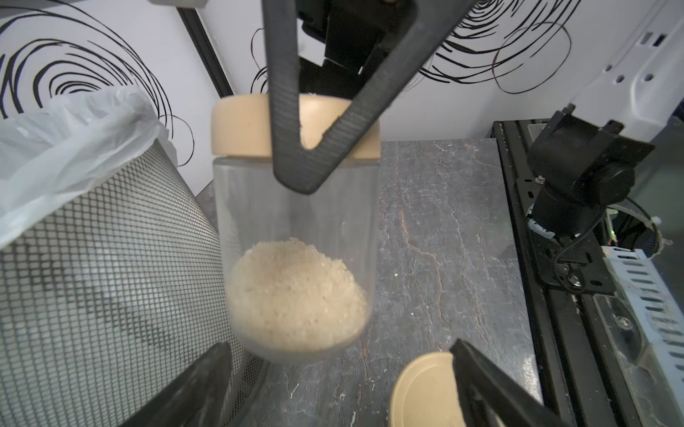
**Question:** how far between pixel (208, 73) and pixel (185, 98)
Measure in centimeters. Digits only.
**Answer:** 10.8

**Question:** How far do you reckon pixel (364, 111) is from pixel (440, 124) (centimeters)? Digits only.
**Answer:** 60.5

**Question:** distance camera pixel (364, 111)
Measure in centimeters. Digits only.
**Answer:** 7.4

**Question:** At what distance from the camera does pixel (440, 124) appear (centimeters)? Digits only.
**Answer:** 59.6

